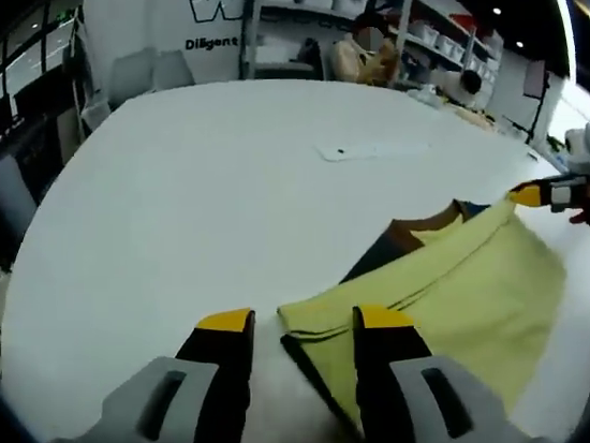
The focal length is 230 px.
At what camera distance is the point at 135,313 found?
12.5 cm

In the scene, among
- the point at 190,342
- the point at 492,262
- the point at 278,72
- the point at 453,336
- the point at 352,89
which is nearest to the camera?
the point at 190,342

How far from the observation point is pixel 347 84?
783mm

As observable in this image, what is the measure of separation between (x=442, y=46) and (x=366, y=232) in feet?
10.592

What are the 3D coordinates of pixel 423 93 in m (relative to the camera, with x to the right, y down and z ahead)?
(0.588, -0.580, 0.804)

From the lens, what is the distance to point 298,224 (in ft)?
0.668

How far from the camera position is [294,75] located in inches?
69.19

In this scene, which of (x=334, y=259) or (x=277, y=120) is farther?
(x=277, y=120)

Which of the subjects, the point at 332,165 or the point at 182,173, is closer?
the point at 182,173

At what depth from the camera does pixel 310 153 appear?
0.987 ft

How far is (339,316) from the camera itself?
12.5 cm

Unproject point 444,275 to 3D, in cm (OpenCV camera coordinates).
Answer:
(12.5, 4.7, 15.9)

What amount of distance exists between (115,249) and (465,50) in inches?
157.54

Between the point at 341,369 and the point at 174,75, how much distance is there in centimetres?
190.5

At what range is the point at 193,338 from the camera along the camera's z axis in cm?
8.0

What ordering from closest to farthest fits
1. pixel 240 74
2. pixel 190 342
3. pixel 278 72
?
pixel 190 342, pixel 278 72, pixel 240 74

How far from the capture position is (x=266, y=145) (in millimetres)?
310

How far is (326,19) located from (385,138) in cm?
252.7

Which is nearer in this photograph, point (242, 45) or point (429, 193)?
point (429, 193)

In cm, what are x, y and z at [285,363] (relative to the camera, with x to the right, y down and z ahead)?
(-0.6, 8.6, 11.9)

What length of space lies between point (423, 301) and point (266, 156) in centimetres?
24.4

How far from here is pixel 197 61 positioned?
1688 mm

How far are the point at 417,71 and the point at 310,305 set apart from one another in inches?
145.84
